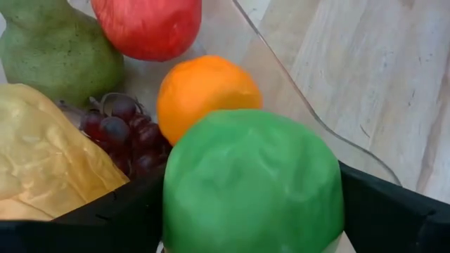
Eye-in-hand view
- Which half of the frame is the better place to drop a tool that must not touch the red apple, left or right?
A. right
B. left
- A.
- Would a rightward swipe starting at the red apple, as seen by the camera, head toward the green pear?
A. yes
B. no
- B.
- If a rail moved the gripper sideways until it reached the green pear, would it carry the gripper right or left in the camera image?
A. left
B. right
- A.
